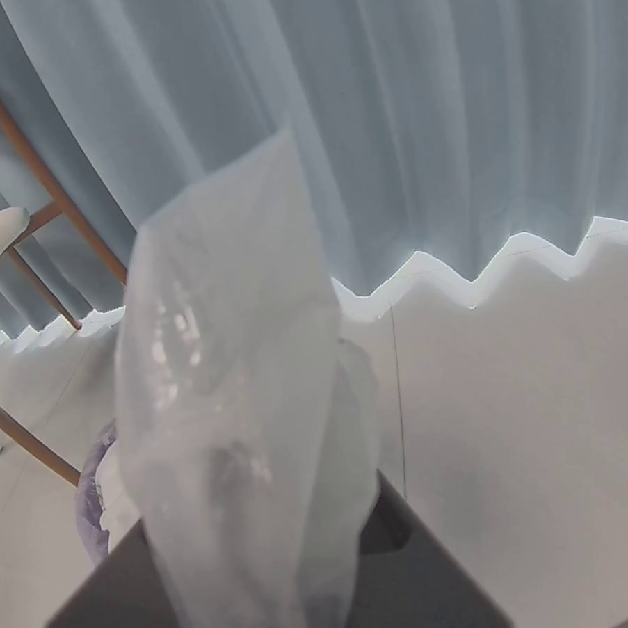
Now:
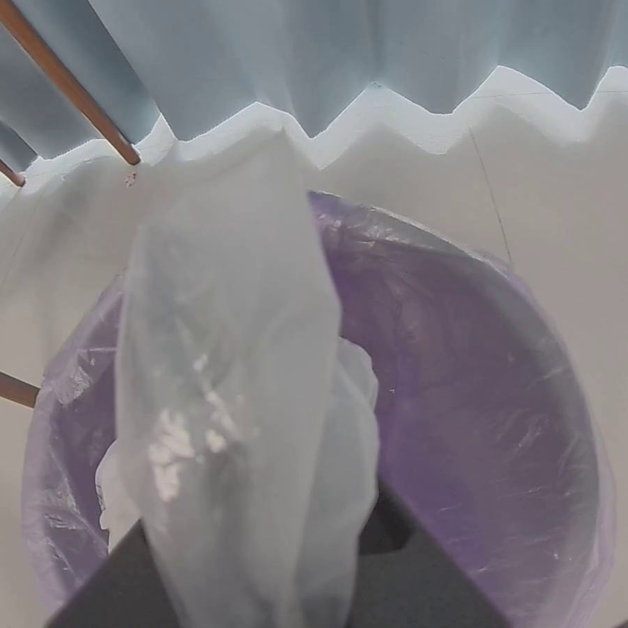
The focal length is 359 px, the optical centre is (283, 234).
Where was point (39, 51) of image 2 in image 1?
[100, 250]
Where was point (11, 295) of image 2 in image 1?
[62, 410]
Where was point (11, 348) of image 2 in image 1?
[58, 447]
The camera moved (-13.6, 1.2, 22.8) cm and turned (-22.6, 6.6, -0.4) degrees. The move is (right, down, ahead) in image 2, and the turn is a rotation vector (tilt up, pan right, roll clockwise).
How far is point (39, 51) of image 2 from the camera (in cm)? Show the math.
In image 1: (100, 250)
Lens distortion: too large to triangulate
Estimated depth ~ 41.1 cm
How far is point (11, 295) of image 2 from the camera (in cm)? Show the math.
In image 1: (62, 410)
Lens distortion: too large to triangulate
Estimated depth ~ 53.8 cm
